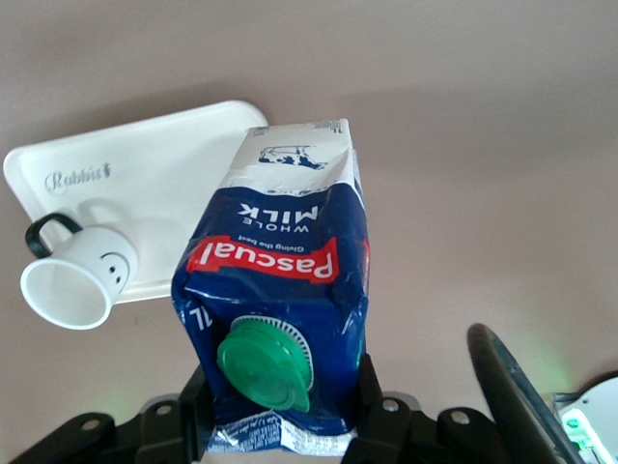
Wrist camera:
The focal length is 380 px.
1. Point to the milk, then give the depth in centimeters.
<281, 260>, 14.0cm
